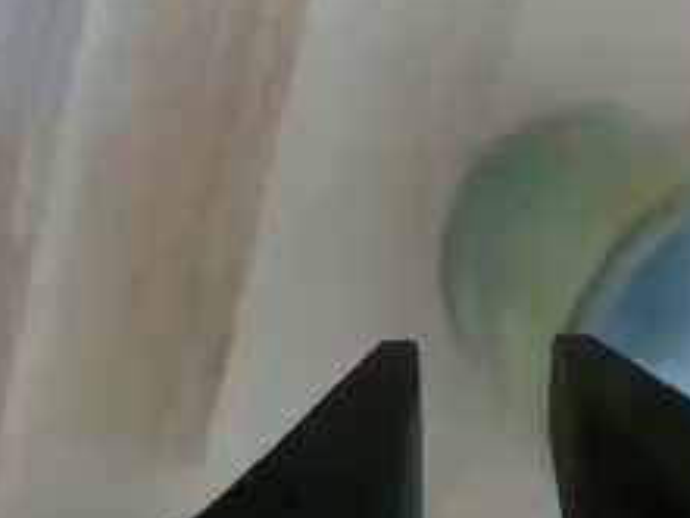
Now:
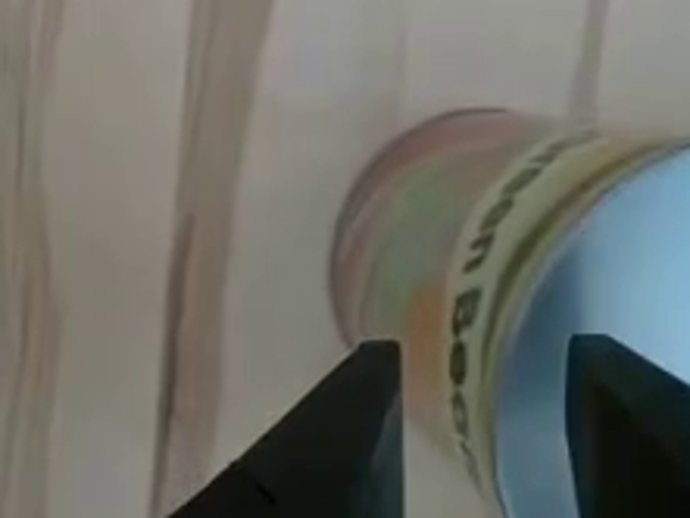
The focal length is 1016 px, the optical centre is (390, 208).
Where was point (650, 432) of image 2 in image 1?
on the gripper
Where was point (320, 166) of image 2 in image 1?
out of view
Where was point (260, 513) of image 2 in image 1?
on the gripper
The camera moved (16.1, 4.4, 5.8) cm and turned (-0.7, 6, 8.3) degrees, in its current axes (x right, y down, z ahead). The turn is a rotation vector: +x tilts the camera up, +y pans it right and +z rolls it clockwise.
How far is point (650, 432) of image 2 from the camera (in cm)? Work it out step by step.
Same point in image 1: it moves with the camera, so can't triangulate
Depth ≈ 8.1 cm
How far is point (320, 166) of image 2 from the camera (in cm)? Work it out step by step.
Same point in image 1: out of view, so can't triangulate
Depth ≈ 20.9 cm
